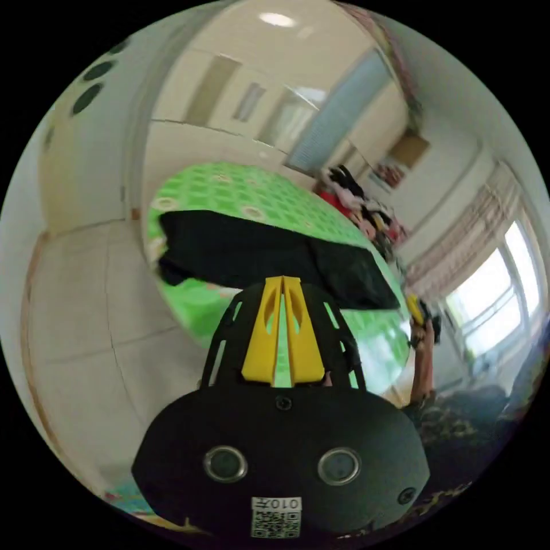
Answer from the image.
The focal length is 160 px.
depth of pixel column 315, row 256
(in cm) That's 49.7 cm.
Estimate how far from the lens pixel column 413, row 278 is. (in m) Somewhere near 1.814 m.
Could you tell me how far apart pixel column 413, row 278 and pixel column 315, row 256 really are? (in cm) Around 226.1 cm, point to point.
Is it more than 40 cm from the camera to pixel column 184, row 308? no
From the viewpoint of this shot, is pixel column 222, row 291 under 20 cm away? no
